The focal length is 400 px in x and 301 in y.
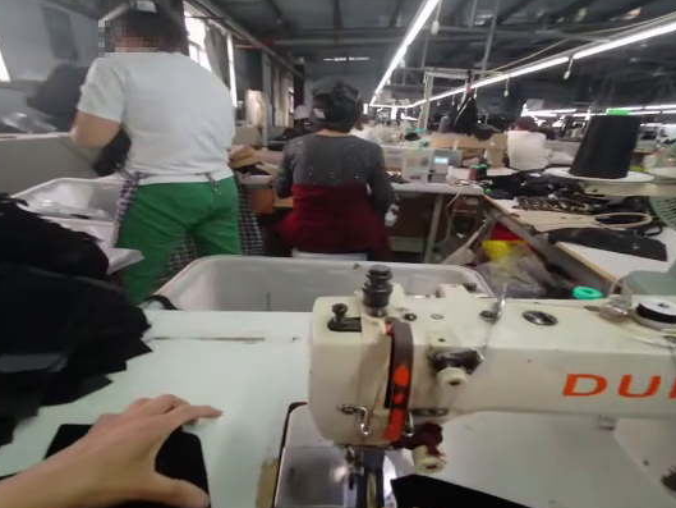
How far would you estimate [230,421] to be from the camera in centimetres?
40.5

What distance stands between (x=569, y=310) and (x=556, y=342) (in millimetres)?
50

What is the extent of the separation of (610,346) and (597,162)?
390 mm

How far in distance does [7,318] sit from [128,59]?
0.887 meters

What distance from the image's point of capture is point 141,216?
119.6 cm

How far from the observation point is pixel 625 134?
18.90 inches

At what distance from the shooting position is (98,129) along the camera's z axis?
1032 mm

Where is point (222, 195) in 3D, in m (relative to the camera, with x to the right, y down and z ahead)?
(-0.359, -0.244, 1.273)

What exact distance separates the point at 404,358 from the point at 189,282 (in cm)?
91.3

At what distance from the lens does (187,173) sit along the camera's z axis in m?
1.170

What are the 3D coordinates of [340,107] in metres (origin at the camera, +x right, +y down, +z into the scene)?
(0.011, -0.691, 1.422)

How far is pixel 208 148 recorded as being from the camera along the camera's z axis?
116.5 centimetres

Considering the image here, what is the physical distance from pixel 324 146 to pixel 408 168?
2.053 ft

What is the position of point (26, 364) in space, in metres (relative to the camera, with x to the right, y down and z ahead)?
(-0.303, 0.144, 0.408)

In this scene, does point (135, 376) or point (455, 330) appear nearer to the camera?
point (455, 330)

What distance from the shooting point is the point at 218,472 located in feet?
1.132

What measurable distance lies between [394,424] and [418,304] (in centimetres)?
10.1

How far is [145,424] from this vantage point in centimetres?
32.8

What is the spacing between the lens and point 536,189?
1838 millimetres
